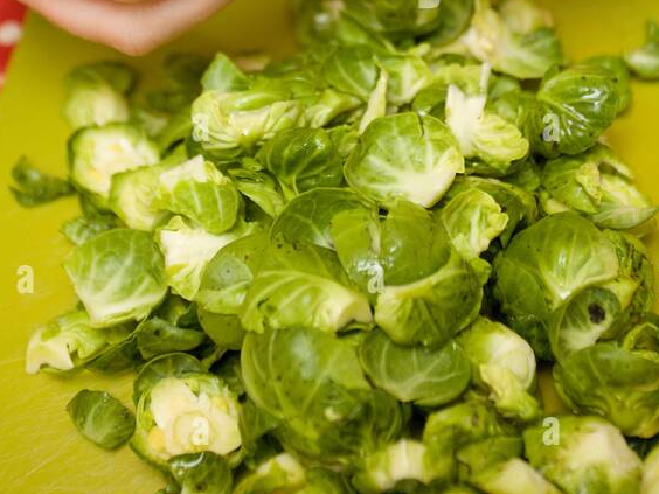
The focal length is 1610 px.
What's the range from the camera to the green brussels sprout at x=318, y=392?
1. 75.3 cm 2. 34.3 cm
Answer: 2
Determine whether the green brussels sprout at x=318, y=392 is narrower than 9 cm.
1. No 2. Yes
Answer: 2
